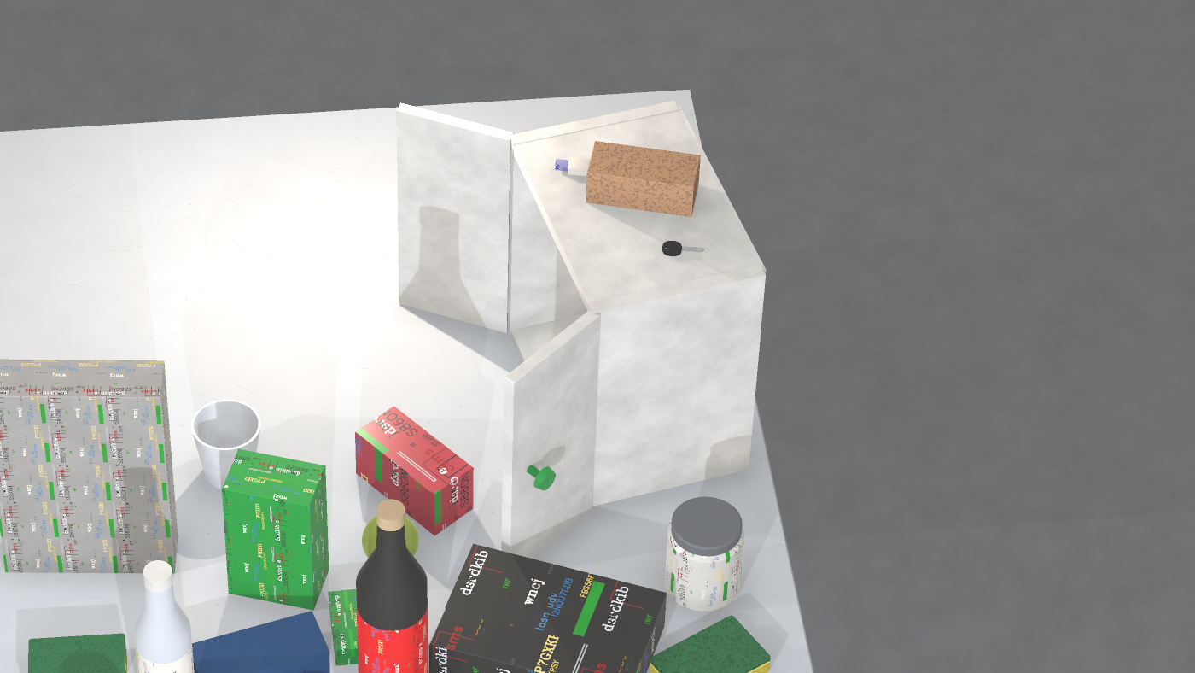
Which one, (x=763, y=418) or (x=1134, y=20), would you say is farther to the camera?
(x=1134, y=20)

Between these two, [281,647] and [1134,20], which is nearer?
[281,647]

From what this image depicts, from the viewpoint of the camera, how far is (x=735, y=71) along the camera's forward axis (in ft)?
20.037

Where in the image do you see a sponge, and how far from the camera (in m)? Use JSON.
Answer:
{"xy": [714, 652], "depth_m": 4.107}

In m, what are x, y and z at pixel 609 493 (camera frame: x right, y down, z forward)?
(0.014, 0.181, 4.280)

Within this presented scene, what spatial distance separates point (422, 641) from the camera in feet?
13.104

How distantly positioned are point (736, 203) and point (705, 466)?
5.337 feet

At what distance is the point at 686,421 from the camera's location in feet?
13.896

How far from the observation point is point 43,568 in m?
4.185

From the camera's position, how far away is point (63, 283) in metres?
4.514

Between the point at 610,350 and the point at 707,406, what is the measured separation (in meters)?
0.176

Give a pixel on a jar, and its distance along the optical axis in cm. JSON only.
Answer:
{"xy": [704, 553], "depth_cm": 410.8}

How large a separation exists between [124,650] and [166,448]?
0.227 meters

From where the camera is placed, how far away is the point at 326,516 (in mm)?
4137

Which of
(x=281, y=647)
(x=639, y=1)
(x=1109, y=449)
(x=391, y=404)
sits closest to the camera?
(x=281, y=647)

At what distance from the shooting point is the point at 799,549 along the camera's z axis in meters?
5.382

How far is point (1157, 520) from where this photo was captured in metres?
5.442

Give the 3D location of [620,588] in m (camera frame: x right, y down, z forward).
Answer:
(0.025, 0.279, 4.122)

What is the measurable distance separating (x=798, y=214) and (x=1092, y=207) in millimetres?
470
